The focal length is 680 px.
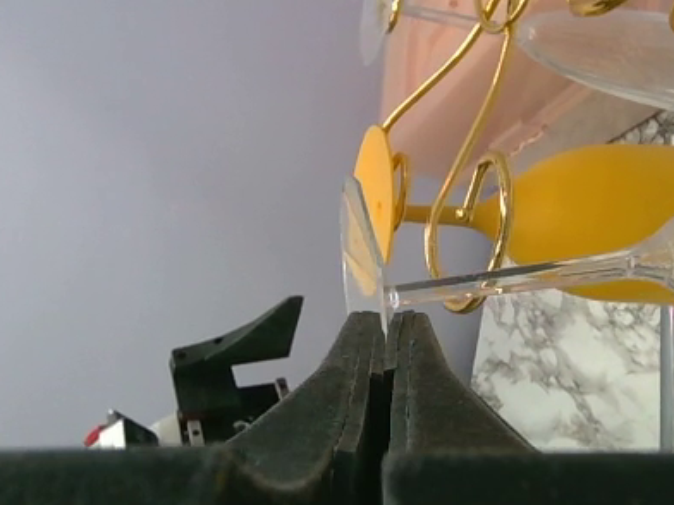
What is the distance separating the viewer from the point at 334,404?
9.0 cm

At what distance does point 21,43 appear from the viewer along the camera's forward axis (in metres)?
0.89

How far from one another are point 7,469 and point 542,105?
62.8 centimetres

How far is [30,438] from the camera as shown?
3.116ft

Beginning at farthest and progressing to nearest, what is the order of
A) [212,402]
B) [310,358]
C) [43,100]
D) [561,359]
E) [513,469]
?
[310,358] → [43,100] → [561,359] → [212,402] → [513,469]

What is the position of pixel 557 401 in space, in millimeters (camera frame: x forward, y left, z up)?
(755, -253, -171)

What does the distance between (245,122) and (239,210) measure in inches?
4.75

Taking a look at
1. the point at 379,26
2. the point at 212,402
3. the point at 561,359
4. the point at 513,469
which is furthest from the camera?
the point at 561,359

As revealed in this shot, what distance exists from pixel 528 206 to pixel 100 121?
744 millimetres

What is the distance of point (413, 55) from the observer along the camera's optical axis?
74.7cm

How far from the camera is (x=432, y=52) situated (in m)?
0.68

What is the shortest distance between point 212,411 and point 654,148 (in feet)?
1.33

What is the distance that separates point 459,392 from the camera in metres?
0.09

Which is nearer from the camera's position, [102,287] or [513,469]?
[513,469]

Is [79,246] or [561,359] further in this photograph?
[79,246]

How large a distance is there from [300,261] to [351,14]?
0.36m

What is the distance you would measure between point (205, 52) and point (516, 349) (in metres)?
0.57

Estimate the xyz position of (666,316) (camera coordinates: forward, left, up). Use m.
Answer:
(0.580, -0.297, -0.059)

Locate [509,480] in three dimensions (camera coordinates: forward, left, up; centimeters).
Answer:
(3.2, -0.8, -1.1)

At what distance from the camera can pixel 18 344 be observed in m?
0.93

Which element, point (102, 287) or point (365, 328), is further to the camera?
point (102, 287)

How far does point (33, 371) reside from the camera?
0.94 metres

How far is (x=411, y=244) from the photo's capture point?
3.306 ft
